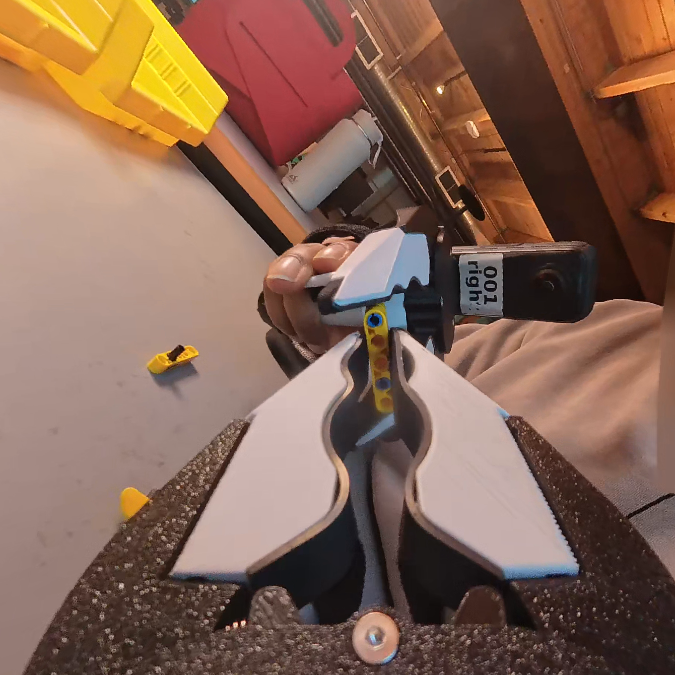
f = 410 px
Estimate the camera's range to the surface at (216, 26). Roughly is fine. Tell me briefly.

About 94 cm from the camera.

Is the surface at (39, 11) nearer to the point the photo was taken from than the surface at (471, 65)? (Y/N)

Y.

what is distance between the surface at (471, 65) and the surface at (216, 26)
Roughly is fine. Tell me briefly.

Approximately 342 cm.

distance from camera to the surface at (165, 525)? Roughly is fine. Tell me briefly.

7 cm, roughly.

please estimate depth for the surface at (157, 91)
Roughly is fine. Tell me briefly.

Maybe 59 cm.

